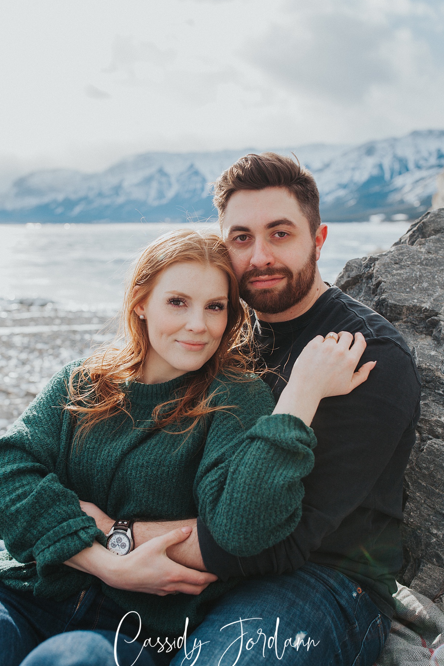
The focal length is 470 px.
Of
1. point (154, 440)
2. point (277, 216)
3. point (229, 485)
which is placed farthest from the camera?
point (277, 216)

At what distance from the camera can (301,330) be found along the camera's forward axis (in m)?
3.04

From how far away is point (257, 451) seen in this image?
6.75 ft

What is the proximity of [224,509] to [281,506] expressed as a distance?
0.25 m

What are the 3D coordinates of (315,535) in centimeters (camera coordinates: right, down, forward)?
(43, 94, 218)

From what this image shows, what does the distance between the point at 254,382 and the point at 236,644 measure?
125 centimetres

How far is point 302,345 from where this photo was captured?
2880 millimetres

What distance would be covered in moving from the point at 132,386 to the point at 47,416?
0.51m

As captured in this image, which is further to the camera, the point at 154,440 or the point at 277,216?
the point at 277,216

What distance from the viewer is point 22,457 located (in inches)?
98.3

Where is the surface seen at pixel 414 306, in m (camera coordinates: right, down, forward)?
(1.47, -0.20, 3.64)

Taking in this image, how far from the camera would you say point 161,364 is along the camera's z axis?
2.96 metres

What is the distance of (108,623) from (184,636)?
392 millimetres

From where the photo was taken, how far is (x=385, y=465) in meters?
2.43

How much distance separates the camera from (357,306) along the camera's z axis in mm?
2929

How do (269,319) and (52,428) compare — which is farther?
(269,319)

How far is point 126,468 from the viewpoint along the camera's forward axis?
2534mm

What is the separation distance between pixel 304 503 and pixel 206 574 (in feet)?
1.93

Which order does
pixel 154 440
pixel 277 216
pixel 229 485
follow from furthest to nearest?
pixel 277 216
pixel 154 440
pixel 229 485

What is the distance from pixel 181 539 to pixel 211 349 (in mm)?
1041

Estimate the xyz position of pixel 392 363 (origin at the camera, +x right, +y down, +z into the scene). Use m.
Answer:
(0.89, 0.16, 2.48)

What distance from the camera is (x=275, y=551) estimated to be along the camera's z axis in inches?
87.7
